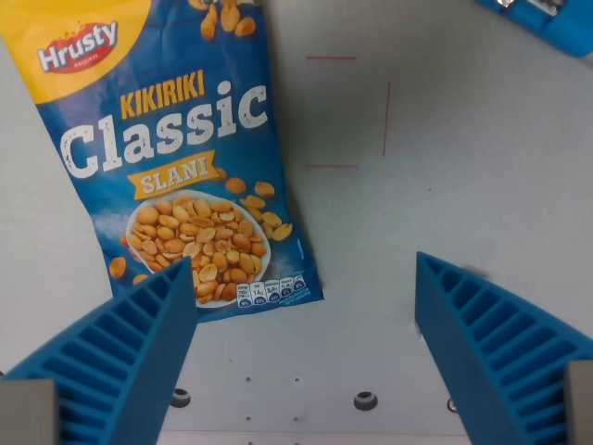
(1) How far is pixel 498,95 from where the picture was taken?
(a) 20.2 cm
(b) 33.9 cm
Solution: (b)
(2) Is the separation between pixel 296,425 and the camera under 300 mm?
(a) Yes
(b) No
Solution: (b)
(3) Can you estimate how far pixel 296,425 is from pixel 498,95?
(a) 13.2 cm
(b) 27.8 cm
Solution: (b)
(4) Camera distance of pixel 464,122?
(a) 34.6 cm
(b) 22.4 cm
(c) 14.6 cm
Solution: (a)
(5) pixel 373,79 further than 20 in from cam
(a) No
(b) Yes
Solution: (a)
